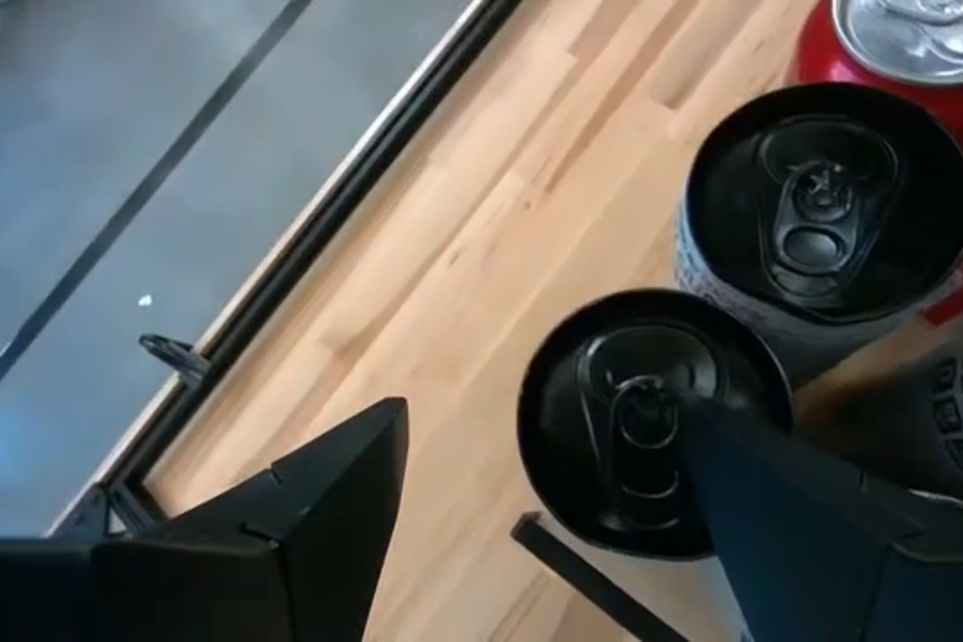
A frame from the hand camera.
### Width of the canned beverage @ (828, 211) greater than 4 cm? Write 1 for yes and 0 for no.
1

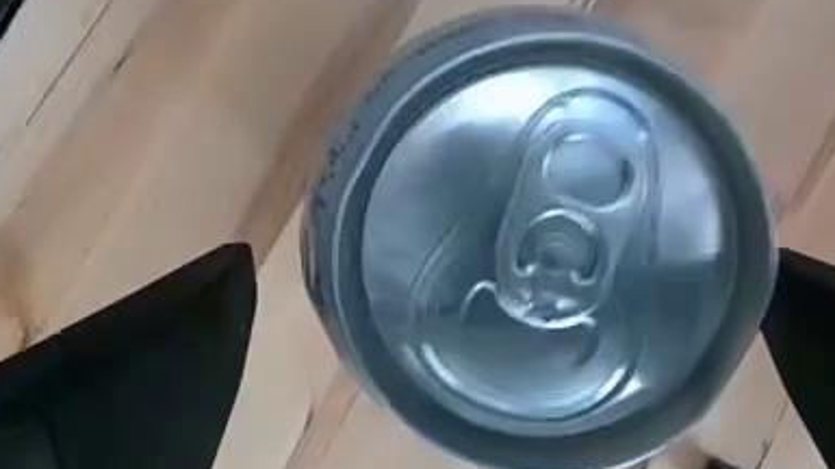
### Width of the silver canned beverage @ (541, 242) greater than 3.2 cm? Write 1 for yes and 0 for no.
1

